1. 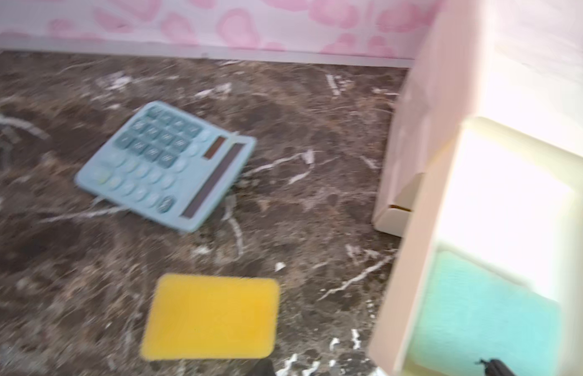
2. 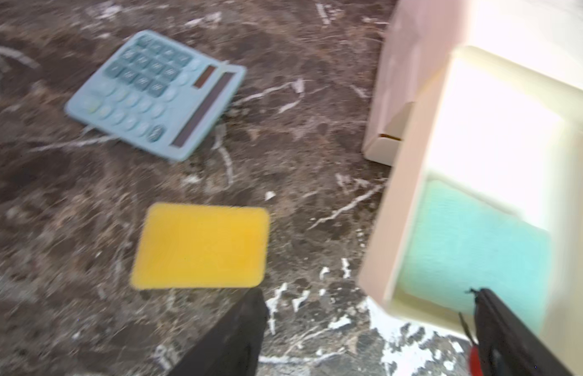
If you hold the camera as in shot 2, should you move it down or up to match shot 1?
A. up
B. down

A.

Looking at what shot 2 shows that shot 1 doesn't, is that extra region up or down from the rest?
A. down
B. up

A.

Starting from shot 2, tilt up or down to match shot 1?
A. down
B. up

B.

